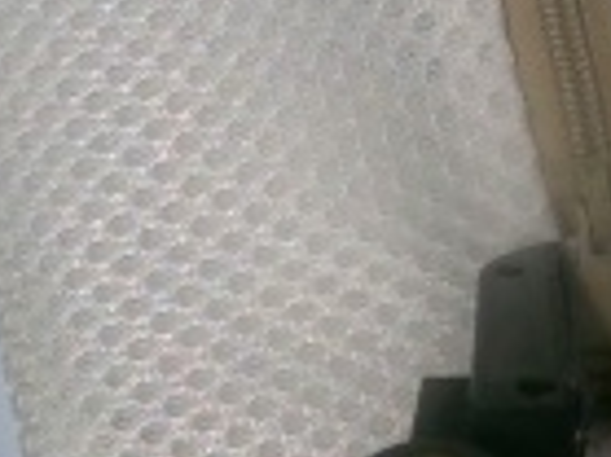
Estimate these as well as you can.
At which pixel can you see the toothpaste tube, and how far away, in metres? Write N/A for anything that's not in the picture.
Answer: N/A
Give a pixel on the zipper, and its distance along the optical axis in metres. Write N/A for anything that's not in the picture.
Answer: (560, 24), 0.102 meters
